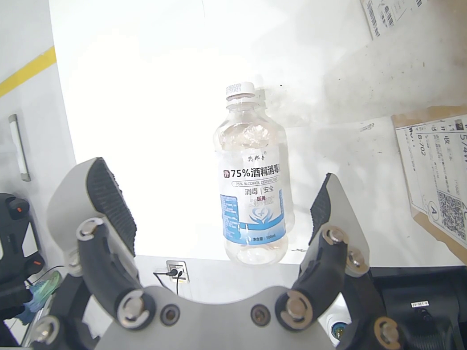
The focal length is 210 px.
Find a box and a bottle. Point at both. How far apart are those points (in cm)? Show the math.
Box: at (446, 167), depth ≈ 13.2 cm
Bottle: at (258, 217), depth ≈ 19.4 cm
Difference in the image plane ≈ 12.5 cm
Depth difference = 19.4 - 13.2 = 6.2 cm
Distance = √(difference in the image plane² + depth difference²) = √(12.5² + 6.2²) = 14.0 cm
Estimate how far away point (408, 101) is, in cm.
17.3
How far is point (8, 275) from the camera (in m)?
1.251
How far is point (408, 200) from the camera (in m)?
0.199
